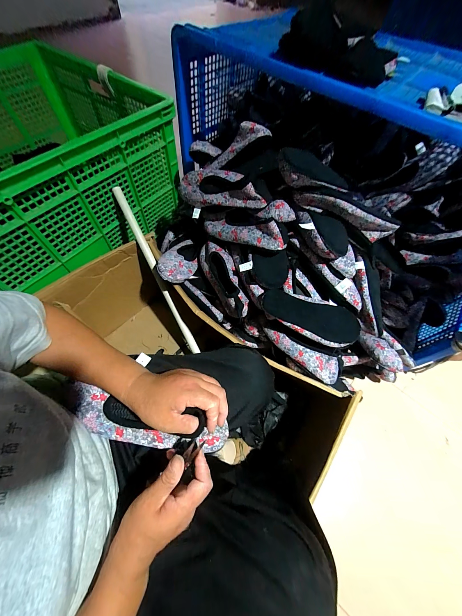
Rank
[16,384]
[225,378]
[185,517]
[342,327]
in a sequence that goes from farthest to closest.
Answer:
[342,327], [225,378], [185,517], [16,384]

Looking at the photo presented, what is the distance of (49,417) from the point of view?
0.247 meters

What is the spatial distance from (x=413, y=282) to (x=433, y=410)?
0.459 metres

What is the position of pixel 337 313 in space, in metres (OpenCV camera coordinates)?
(0.254, 0.014, 0.549)

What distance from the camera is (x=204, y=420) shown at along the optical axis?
1.015 feet

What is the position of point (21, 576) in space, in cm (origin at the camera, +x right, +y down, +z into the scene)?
(-17.3, 22.2, 19.0)

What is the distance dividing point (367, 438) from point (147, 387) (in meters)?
0.792

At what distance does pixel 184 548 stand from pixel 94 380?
259mm

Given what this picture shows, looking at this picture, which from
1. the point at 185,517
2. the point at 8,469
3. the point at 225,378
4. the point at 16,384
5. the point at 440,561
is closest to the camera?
the point at 8,469

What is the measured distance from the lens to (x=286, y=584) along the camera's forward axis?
0.264 meters

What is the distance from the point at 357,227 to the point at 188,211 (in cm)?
51.1

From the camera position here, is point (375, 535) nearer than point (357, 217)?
No

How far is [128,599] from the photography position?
0.774 ft

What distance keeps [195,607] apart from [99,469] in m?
0.192

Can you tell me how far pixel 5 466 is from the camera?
0.665ft

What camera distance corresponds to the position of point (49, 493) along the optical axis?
8.85 inches

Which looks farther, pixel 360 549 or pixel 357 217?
pixel 360 549

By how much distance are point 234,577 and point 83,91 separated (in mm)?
1302

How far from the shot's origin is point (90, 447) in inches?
12.23

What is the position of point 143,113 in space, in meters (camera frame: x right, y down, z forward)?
(-0.234, -0.521, 0.617)

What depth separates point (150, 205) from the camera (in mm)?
794

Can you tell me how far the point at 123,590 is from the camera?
23.6cm
